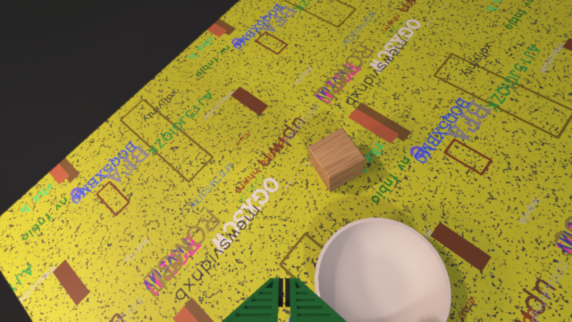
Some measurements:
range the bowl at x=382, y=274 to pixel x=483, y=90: 228 millimetres
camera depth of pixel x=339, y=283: 285 millimetres
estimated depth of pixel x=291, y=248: 309 millimetres
